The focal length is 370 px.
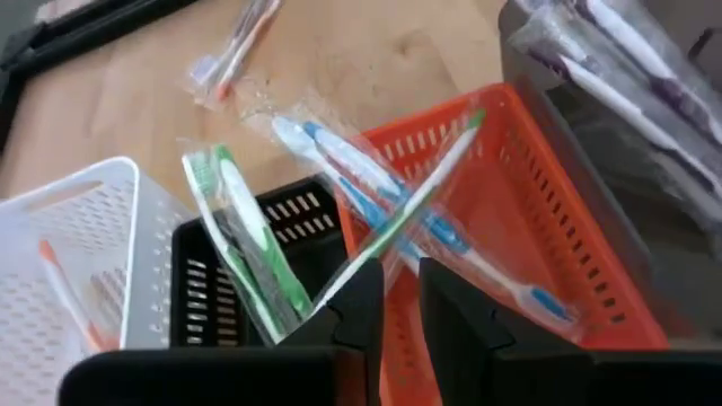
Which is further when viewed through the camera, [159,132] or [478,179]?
[159,132]

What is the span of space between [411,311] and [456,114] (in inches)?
4.71

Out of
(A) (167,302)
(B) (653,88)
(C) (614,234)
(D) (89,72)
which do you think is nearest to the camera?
(C) (614,234)

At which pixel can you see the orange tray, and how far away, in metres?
(530, 169), 0.202 metres

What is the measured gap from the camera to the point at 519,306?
0.633ft

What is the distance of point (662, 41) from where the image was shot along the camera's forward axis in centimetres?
17.8

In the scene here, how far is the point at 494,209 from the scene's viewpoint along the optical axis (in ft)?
0.766

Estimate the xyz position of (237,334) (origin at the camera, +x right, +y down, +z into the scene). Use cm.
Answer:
(-8.3, 8.4, 23.9)

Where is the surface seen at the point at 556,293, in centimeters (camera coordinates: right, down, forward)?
(10.6, 4.8, 20.0)

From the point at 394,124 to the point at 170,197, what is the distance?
152mm

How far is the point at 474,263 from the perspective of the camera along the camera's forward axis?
0.203 meters

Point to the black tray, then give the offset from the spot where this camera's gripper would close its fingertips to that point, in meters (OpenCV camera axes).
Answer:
[299,209], offset (-0.051, -0.017, 0.122)

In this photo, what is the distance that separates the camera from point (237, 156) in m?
0.317

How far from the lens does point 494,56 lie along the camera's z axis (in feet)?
0.938

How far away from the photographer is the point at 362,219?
19.9 centimetres

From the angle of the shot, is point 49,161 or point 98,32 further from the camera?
point 98,32

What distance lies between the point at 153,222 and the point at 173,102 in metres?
0.210

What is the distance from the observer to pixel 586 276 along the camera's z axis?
0.172 m

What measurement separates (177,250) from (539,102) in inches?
8.71
